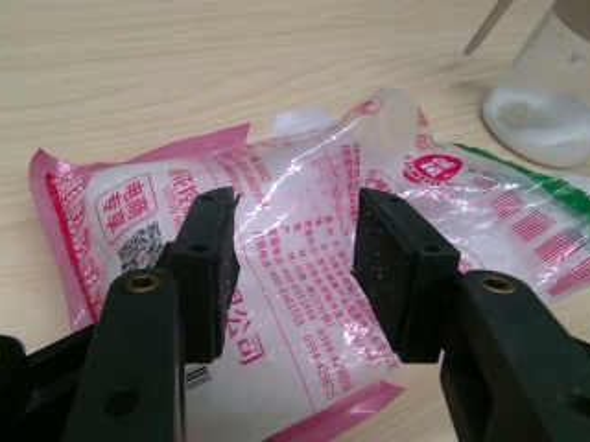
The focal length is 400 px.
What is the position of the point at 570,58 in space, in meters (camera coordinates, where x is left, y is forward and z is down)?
(-0.155, 0.235, -0.092)

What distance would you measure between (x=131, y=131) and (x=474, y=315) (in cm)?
20.0

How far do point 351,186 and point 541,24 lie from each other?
0.189 metres

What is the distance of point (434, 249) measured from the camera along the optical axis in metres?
0.082

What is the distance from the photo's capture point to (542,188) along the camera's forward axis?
173 millimetres

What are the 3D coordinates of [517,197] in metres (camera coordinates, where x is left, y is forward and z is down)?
(-0.091, 0.171, -0.010)

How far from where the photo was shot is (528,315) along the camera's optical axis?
6.7 centimetres

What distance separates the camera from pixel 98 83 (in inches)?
9.11

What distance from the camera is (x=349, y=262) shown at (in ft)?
0.481

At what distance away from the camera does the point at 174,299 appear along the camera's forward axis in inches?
2.68

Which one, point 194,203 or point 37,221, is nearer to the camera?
point 194,203

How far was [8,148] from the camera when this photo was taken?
19.0 cm

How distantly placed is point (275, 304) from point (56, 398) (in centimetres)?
7.3

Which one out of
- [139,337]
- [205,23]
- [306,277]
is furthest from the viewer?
[205,23]

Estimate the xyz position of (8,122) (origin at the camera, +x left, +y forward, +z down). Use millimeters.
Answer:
(151, 200, -52)

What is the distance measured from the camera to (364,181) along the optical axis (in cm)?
16.8

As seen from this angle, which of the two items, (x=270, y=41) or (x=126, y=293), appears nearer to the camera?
(x=126, y=293)

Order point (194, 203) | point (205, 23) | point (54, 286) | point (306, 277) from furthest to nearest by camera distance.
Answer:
point (205, 23) > point (54, 286) > point (306, 277) > point (194, 203)

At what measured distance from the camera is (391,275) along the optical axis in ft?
0.287

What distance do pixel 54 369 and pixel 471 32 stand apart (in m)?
0.424

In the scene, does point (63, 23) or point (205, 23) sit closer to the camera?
point (63, 23)

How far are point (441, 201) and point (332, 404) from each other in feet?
0.311
